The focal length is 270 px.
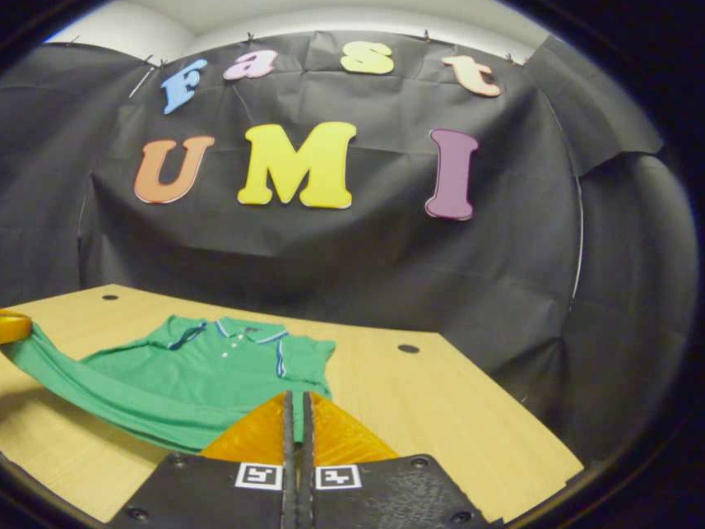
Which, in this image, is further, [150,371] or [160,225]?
[160,225]

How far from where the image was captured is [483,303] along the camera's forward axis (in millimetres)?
717

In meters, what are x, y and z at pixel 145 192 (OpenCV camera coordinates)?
(-0.729, -0.318, 0.699)

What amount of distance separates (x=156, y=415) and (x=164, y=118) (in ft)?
3.93

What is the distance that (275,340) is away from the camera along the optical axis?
20.93 inches

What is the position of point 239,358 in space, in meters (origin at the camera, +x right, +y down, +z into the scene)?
(-0.200, 0.195, 0.418)

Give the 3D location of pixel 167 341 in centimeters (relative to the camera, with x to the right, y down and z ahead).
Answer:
(-34.9, 16.6, 39.0)

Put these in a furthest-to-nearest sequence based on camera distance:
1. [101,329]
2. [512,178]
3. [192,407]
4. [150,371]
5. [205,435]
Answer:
[512,178] > [101,329] > [150,371] > [192,407] > [205,435]

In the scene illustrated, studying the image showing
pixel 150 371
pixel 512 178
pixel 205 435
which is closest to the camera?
pixel 205 435

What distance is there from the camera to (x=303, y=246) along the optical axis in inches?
28.91

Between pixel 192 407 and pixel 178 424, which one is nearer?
pixel 178 424

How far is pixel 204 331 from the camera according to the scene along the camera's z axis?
0.48 meters

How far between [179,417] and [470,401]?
17.69 inches

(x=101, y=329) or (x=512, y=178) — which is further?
(x=512, y=178)

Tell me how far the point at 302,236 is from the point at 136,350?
540 millimetres

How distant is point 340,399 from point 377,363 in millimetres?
164

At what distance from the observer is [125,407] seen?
0.602 ft

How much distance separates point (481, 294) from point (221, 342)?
0.71 m

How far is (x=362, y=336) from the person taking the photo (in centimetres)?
65.5

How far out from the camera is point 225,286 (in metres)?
0.74

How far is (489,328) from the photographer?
2.301 feet

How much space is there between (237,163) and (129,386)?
767 millimetres

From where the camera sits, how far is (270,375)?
1.269 ft
